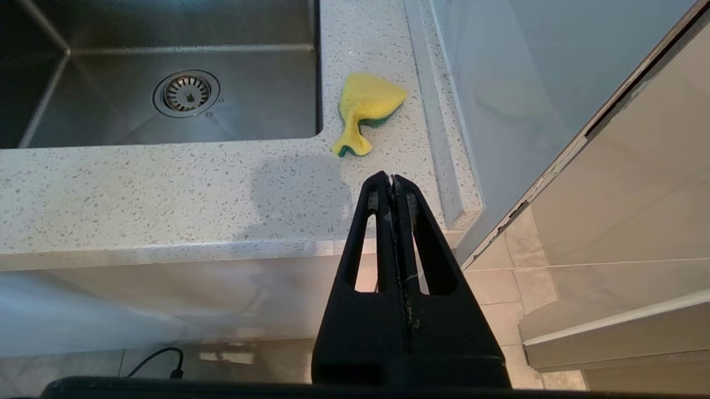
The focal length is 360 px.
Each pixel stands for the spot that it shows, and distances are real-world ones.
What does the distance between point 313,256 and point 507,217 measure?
15.6 centimetres

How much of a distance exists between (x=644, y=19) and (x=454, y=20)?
0.201 metres

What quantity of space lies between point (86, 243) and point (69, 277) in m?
0.079

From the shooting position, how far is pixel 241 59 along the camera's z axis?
27.22 inches

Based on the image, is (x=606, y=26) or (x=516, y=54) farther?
(x=516, y=54)

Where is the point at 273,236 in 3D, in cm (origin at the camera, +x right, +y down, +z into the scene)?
(-6.6, 2.7, 29.2)

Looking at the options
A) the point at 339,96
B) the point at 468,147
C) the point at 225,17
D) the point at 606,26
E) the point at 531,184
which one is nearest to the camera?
the point at 606,26

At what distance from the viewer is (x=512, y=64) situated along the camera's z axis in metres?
0.223

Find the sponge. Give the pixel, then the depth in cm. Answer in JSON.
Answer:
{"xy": [369, 108], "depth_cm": 32.9}

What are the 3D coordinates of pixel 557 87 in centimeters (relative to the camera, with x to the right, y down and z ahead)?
(10.3, -5.9, 18.3)

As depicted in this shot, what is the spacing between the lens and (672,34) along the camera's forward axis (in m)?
0.123

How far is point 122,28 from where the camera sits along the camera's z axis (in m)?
0.651

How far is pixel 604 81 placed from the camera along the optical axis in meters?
0.153

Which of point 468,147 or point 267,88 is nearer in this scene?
point 468,147

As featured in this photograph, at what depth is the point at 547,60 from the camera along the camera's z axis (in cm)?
18.9

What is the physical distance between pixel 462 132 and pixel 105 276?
348mm

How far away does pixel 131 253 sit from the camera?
0.291 meters

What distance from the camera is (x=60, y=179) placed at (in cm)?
31.0
